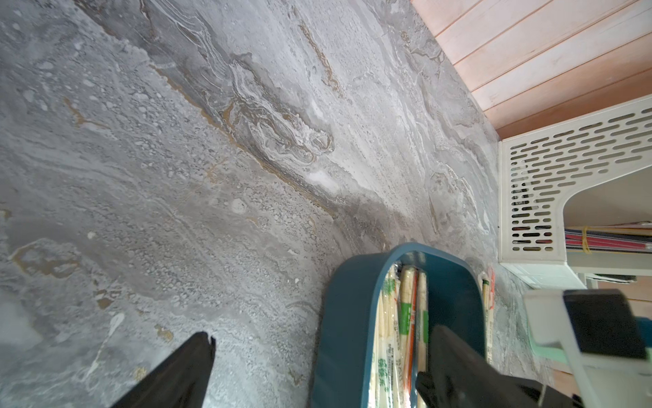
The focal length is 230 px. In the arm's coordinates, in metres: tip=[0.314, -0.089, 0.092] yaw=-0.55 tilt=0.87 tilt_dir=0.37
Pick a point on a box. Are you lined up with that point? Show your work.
Box: pixel (345, 318)
Going straight down, the gripper lands at: (253, 305)
Error right in the picture ~ 0.049 m
Error up in the picture ~ -0.007 m
Picture right, in the arm's axes = (cos(yaw), sin(yaw)) = (cos(-0.55), sin(-0.55)) = (0.853, -0.523)
Picture up, in the arm's axes = (-sin(yaw), cos(yaw)) = (0.523, 0.853)
Move = error right * picture right + error up * picture up = 0.049 * (0.853, -0.523) + (-0.007) * (0.523, 0.853) = (0.038, -0.032) m
Goal = tip + move = (0.314, -0.089) + (0.038, -0.032) = (0.352, -0.121) m
Distance to move = sqrt(0.038**2 + (-0.032)**2) = 0.050 m
Lined up (within 0.02 m)? 0.050 >= 0.02, so no
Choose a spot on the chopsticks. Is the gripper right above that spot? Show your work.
Chopsticks: pixel (406, 310)
Going straight down, the gripper lands at: (253, 305)
Error right in the picture ~ 0.139 m
Error up in the picture ~ -0.016 m
Picture right, in the arm's axes = (cos(yaw), sin(yaw)) = (cos(-0.55), sin(-0.55)) = (0.853, -0.523)
Picture up, in the arm's axes = (-sin(yaw), cos(yaw)) = (0.523, 0.853)
Move = error right * picture right + error up * picture up = 0.139 * (0.853, -0.523) + (-0.016) * (0.523, 0.853) = (0.110, -0.086) m
Goal = tip + move = (0.314, -0.089) + (0.110, -0.086) = (0.424, -0.175) m
Distance to move = sqrt(0.110**2 + (-0.086)**2) = 0.140 m
Lined up (within 0.02 m)? 0.140 >= 0.02, so no
